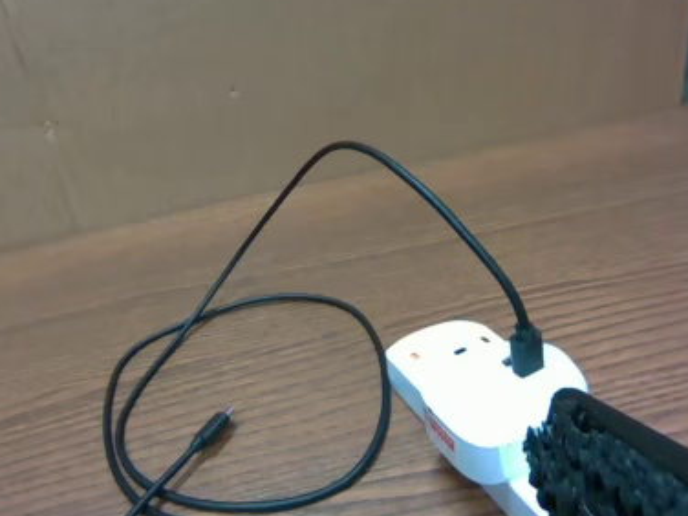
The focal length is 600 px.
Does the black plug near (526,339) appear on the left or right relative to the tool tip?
right

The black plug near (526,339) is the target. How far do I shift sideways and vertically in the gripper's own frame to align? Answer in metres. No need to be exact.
right by 0.11 metres; down by 0.09 metres

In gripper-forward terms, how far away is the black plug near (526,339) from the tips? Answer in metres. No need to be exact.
0.14 metres

